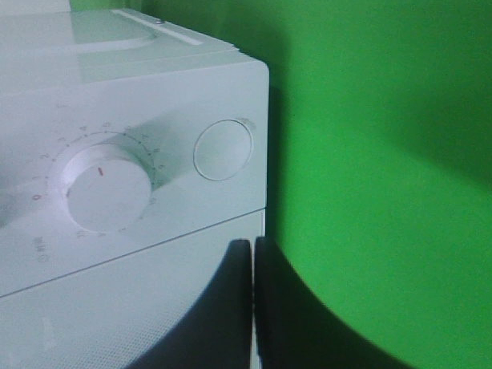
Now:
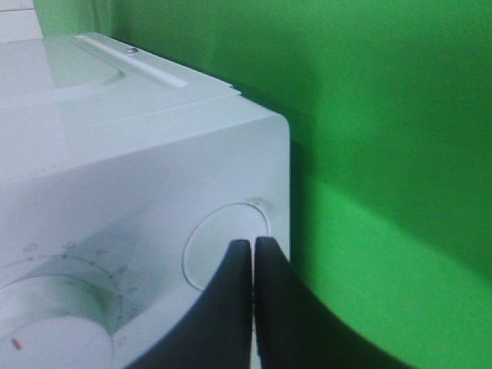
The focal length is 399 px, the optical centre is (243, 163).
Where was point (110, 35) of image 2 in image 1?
[141, 11]
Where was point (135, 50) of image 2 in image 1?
[162, 21]
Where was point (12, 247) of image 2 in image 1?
[96, 122]
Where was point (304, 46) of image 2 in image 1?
[282, 19]
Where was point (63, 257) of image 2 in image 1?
[123, 134]
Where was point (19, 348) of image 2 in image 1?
[101, 173]
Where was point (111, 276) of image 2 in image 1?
[150, 154]
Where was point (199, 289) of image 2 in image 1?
[203, 176]
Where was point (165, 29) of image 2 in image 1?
[187, 7]
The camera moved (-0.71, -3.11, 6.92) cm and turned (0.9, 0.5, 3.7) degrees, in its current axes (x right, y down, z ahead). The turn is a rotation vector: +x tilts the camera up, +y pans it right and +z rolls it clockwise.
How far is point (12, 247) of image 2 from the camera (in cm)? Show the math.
Same point in image 1: (96, 122)
Lens distortion: small
Corrected for the turn = (96, 122) rotated by (-0.9, -0.5, -3.7) degrees = (90, 138)
Disparity in y = 138 - 247 = -109 px
Pixels from centre = 138 - 163 = -25 px
Depth = (focal length · move down - pixels from centre · move ahead) / disparity = (399 · (-3.11) - (-25) · 6.92) / (-109) = (-1240.89 - (-173)) / (-109) = -1067.89 / (-109) = 9.8 cm
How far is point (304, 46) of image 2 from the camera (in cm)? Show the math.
Same point in image 1: (282, 19)
Lens distortion: small
Corrected for the turn = (282, 19) rotated by (-0.9, -0.5, -3.7) degrees = (269, 24)
Disparity in x = 269 - 304 = -35 px
Pixels from centre = 269 - 243 = 26 px
Depth = (focal length · move right - pixels from centre · move ahead) / disparity = (399 · (-0.71) - 26 · 6.92) / (-35) = (-283.29 - 179.92) / (-35) = -463.21 / (-35) = 13.2 cm
